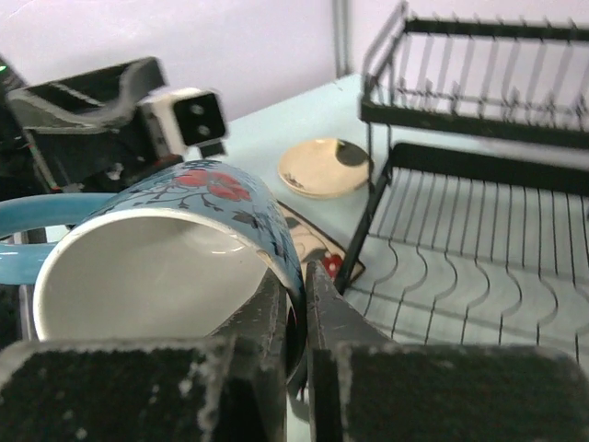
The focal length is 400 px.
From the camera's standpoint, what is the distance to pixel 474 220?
52.5 centimetres

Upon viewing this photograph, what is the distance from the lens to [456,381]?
3.2 centimetres

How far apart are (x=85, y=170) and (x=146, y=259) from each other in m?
0.140

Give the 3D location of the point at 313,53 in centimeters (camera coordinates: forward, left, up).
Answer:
(87.9, -4.2, 37.2)

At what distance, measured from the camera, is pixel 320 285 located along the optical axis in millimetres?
112

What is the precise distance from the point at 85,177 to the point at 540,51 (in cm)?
57.0

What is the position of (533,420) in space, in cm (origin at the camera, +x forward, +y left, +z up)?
(3.0, -1.9, -1.6)

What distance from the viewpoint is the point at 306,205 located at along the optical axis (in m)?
0.619

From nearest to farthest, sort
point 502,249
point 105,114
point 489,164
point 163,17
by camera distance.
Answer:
point 105,114
point 502,249
point 489,164
point 163,17

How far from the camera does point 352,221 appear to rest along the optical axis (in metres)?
0.584

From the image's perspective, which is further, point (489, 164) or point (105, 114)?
point (489, 164)

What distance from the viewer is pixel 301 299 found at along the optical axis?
0.115 m

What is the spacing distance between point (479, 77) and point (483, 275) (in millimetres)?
344

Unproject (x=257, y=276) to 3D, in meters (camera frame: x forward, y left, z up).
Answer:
(0.162, 0.015, -0.023)

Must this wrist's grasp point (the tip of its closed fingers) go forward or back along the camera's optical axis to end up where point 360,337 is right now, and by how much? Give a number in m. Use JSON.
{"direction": "back", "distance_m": 0.071}

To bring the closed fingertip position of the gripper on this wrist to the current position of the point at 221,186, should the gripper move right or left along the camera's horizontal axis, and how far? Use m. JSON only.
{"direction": "left", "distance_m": 0.024}

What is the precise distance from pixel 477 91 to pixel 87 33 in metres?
0.643

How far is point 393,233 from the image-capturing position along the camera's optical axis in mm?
527

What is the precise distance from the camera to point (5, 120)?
0.288 metres

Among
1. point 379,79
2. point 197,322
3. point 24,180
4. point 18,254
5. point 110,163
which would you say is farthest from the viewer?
point 379,79

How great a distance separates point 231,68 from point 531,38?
0.552 m

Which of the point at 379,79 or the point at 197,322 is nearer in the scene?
the point at 197,322

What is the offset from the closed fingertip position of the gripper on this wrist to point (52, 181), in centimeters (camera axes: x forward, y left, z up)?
(10.6, 15.6, 4.3)

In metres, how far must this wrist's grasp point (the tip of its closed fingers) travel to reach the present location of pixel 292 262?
0.027

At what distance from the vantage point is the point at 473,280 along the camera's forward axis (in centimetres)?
46.0

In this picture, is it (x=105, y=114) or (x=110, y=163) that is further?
(x=110, y=163)

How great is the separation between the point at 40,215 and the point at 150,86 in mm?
163
